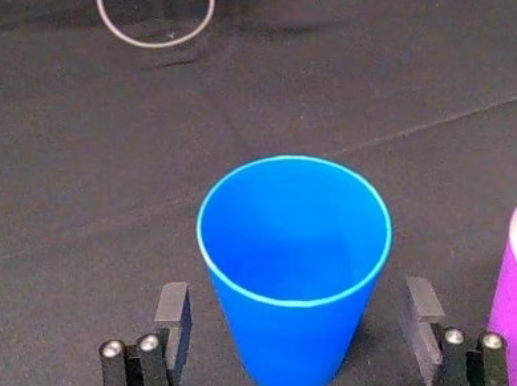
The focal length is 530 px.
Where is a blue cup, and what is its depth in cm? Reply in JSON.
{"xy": [294, 230], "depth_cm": 21.6}
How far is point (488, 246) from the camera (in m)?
0.263
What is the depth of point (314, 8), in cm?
46.5
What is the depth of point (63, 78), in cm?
38.9
